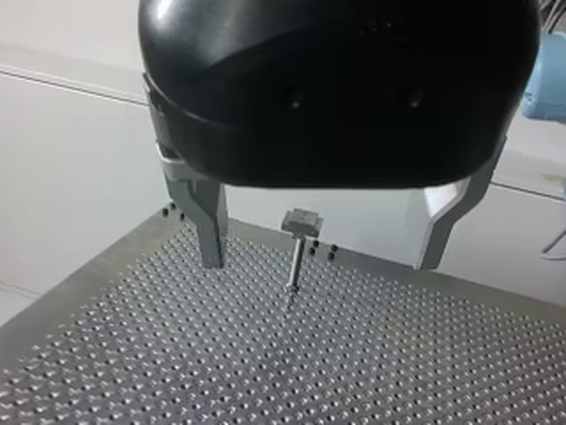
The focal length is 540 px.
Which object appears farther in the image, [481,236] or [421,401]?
[481,236]

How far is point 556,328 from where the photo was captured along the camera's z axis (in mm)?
721

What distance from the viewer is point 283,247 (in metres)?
0.809

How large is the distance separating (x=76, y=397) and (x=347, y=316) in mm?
327

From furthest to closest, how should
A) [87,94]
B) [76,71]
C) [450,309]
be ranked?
1. [76,71]
2. [87,94]
3. [450,309]

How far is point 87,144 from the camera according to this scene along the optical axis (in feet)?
4.548

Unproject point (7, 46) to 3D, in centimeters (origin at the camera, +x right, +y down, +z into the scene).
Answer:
(-79.7, -47.9, 157.5)

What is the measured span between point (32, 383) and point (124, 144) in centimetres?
95.0

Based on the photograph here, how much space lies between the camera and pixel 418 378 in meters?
0.579

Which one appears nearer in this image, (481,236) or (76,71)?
(481,236)

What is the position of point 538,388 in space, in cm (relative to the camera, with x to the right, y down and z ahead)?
(28.4, 19.6, 59.5)

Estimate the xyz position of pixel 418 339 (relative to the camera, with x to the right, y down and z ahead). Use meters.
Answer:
(0.163, 0.153, 0.646)

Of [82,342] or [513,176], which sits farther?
[513,176]

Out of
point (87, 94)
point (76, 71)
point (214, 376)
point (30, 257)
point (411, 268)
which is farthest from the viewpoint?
point (30, 257)

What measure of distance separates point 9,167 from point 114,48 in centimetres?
43.8

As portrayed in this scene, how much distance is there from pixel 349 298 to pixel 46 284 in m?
1.200

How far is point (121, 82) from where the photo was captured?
54.85 inches

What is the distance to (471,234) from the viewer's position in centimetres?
122.7

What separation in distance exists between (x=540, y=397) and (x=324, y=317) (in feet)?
0.821

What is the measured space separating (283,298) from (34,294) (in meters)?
1.229

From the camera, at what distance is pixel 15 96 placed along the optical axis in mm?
1398

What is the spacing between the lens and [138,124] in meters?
1.328

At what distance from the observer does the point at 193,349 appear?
22.01 inches
